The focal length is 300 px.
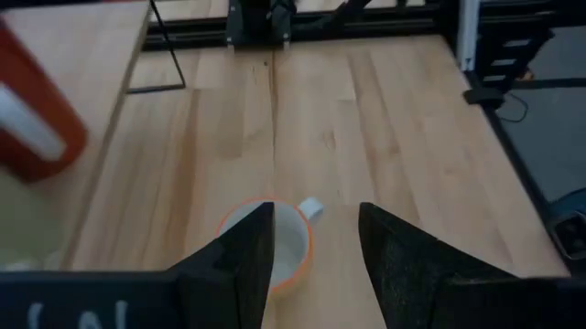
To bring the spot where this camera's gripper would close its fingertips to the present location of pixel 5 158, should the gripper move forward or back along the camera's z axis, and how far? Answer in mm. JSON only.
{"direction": "forward", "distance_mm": 100}

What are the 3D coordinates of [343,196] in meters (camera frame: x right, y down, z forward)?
(0.064, 0.038, 0.395)

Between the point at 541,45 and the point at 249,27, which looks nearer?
the point at 249,27

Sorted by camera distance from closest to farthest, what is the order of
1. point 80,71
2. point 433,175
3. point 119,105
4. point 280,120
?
point 119,105, point 80,71, point 433,175, point 280,120

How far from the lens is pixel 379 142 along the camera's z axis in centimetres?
44.1

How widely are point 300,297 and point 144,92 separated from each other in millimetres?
430

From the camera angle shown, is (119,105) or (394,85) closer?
(119,105)

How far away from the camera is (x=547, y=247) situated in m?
0.348

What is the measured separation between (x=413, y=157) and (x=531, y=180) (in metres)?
0.154

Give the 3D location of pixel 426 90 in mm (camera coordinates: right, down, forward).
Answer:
(221, -129, 497)

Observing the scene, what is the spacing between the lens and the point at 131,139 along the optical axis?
1.508 feet

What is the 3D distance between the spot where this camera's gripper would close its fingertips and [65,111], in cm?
24.7

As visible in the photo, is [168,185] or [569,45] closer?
[168,185]

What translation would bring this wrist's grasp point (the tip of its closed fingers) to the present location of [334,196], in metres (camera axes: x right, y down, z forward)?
(0.042, 0.021, 0.286)

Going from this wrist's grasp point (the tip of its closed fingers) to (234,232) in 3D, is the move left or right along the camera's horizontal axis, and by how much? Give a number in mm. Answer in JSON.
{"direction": "left", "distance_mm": 26}

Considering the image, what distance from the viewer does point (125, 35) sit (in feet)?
1.195

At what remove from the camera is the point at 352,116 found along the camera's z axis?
1.542ft

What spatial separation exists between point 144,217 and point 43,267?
0.183 m

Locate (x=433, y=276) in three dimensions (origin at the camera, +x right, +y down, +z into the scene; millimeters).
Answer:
(29, 23, 61)

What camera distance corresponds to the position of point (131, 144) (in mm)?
454

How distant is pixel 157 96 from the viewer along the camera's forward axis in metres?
0.511

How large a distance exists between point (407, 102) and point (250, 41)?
307 millimetres

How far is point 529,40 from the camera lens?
0.586 metres

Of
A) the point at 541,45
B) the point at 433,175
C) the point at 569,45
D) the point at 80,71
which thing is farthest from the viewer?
the point at 569,45

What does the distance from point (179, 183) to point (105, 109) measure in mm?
145

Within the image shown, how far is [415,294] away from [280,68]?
0.516 m

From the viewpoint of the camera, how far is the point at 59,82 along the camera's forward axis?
32.0 cm
